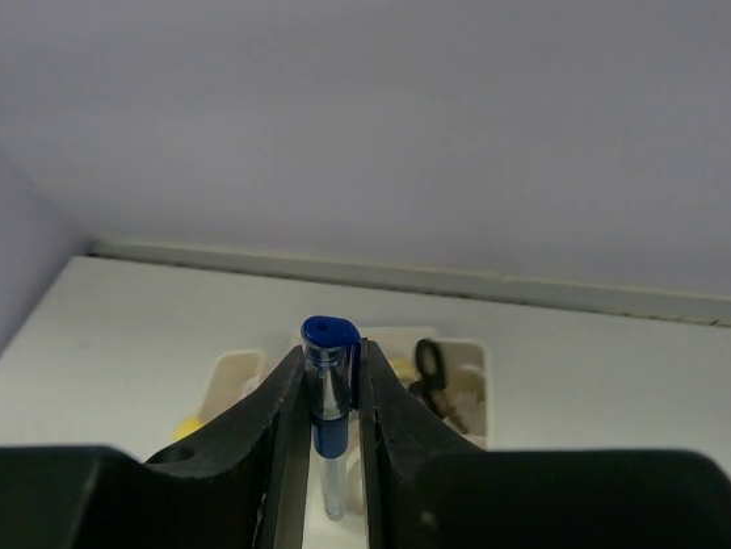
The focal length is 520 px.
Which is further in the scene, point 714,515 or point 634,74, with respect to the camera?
point 634,74

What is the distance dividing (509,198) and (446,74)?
13.1 cm

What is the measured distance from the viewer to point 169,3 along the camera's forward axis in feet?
1.325

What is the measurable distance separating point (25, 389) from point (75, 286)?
15.8cm

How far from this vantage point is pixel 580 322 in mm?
486

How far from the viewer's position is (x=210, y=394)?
0.389 m

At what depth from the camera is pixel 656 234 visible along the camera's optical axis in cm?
44.2

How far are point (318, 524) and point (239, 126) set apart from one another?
36.0cm

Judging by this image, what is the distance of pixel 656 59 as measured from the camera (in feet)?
1.078

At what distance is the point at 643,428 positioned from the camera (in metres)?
0.413

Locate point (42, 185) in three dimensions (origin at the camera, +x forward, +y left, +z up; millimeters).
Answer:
(711, 451, 124)

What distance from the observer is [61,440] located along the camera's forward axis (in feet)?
1.836

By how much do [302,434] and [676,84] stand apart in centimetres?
35.0

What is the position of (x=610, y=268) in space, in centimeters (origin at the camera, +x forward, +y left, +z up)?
(49.2, -23.1, 0.6)

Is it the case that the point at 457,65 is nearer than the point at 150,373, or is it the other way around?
the point at 457,65

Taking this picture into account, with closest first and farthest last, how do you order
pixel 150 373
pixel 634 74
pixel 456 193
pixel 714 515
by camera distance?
pixel 714 515 < pixel 634 74 < pixel 456 193 < pixel 150 373

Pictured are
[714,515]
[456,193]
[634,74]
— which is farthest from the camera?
[456,193]

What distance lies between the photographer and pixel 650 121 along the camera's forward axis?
36.3 centimetres

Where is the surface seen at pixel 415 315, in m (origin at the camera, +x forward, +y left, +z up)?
(0.542, -0.052, -0.043)

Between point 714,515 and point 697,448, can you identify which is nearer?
point 714,515

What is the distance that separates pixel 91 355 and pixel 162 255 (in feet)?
0.545

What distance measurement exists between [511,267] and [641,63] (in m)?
0.240

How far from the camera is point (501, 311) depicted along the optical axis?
1.696 ft
